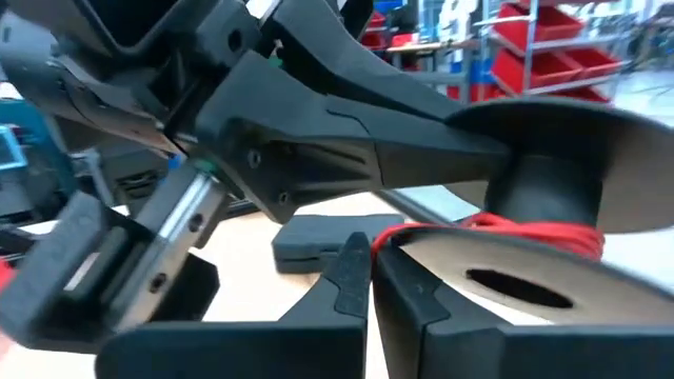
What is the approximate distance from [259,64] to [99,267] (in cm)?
6.3

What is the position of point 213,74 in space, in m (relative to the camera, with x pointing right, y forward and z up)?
(-0.037, 0.101, 0.035)

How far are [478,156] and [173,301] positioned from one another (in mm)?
101

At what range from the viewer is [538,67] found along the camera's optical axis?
2657 mm

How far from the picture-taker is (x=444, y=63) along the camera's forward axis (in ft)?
11.308

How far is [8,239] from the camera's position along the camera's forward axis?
0.448 metres

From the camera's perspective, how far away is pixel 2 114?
1.796m

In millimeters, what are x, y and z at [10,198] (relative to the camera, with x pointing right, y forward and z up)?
(-1936, 1989, -41)

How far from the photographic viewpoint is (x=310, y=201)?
0.127m

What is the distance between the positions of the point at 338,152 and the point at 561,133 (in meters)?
0.057

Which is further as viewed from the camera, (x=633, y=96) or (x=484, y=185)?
(x=633, y=96)

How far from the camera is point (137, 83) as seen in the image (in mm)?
97

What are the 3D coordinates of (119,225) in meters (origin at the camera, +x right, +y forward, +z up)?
(-0.052, 0.081, -0.008)

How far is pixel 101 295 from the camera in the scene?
0.267 ft

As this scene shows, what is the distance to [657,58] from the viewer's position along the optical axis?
14.627 feet

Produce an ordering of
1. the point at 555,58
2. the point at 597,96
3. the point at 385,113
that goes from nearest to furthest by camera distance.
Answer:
the point at 385,113 → the point at 555,58 → the point at 597,96

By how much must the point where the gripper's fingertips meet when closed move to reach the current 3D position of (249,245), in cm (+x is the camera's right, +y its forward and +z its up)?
(-13.4, 36.0, -5.6)

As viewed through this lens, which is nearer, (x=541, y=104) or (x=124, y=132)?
(x=541, y=104)

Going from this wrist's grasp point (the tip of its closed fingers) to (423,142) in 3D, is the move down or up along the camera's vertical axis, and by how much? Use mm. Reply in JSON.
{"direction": "up", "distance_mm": 31}

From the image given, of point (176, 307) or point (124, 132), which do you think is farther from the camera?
point (124, 132)

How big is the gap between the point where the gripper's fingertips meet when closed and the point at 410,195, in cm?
44.3

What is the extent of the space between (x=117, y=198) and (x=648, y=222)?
56.2 cm

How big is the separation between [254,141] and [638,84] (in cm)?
607.8

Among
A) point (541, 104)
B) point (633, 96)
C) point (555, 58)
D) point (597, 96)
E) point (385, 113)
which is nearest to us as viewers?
point (541, 104)

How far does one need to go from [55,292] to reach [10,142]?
7.806 feet

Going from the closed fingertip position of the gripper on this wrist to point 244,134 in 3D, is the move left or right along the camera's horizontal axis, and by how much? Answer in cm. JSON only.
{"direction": "left", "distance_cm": 3.6}

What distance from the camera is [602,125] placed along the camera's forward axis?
0.069 meters
